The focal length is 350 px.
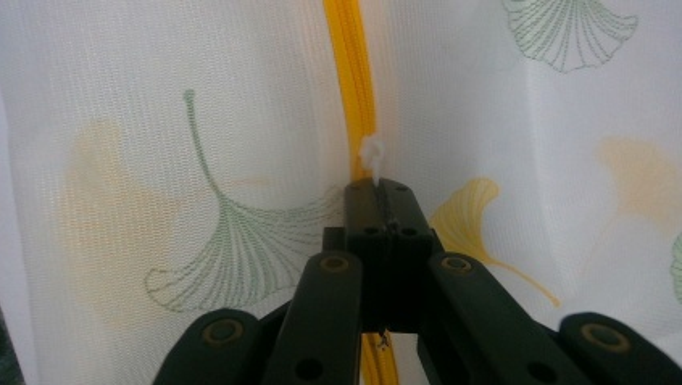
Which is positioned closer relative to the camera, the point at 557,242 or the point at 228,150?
the point at 228,150

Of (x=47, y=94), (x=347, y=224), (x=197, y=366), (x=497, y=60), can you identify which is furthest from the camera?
(x=497, y=60)

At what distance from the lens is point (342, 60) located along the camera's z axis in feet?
0.34

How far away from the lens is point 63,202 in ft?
0.35

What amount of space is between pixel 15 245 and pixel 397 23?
0.462ft

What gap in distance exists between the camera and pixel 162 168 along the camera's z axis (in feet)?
0.37

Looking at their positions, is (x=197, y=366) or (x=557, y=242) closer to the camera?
(x=197, y=366)

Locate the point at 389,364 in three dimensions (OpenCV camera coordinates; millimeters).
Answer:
(16, 57, 116)

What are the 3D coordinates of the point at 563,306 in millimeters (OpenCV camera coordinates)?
(93, 48, 146)

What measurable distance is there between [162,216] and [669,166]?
0.20 metres

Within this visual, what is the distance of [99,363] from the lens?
113 mm

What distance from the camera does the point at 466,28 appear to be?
126 millimetres

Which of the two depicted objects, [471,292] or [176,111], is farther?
[176,111]

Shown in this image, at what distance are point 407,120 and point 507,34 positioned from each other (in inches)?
1.96

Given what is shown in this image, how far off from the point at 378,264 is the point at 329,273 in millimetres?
14

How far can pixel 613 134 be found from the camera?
14.2 centimetres

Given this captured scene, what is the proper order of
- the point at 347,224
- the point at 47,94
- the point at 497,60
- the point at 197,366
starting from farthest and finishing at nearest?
the point at 497,60, the point at 47,94, the point at 347,224, the point at 197,366

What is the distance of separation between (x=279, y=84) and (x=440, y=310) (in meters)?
0.09

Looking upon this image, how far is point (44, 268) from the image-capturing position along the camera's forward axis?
0.354 ft

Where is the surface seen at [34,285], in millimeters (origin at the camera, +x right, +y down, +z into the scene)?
(-95, 29, 108)

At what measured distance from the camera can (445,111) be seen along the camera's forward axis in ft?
0.42

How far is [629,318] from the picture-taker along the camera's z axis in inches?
6.01

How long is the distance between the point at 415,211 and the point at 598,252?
0.366ft
